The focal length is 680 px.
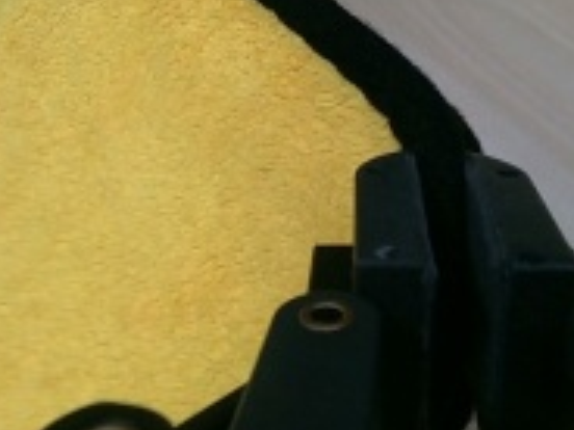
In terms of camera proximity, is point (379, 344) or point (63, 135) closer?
point (379, 344)

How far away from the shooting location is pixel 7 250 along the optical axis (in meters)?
0.17

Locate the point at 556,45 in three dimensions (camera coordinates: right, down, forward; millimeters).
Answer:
(76, -48, 180)

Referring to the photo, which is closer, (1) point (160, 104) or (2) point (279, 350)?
(2) point (279, 350)

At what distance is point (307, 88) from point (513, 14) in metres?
0.08

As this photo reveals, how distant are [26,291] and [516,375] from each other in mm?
121

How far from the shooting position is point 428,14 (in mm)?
194

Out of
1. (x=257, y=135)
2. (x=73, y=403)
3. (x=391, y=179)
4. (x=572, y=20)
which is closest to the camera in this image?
(x=391, y=179)

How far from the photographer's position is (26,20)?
0.601 feet

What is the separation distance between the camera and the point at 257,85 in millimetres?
162

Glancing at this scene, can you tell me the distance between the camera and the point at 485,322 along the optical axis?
0.08m

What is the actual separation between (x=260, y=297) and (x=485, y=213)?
6.4cm

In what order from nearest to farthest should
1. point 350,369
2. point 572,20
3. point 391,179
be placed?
point 350,369, point 391,179, point 572,20

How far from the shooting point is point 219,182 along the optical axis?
0.524 feet

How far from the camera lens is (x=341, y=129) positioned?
0.14 m

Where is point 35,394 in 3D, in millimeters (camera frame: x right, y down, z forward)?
(-47, 34, 140)

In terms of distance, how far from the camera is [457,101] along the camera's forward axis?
17.7cm

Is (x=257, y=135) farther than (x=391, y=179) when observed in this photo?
Yes

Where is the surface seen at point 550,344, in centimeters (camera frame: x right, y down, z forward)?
(2.9, 1.4, 7.2)

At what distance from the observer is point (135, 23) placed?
0.17 meters

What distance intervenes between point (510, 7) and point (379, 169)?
12.2 cm
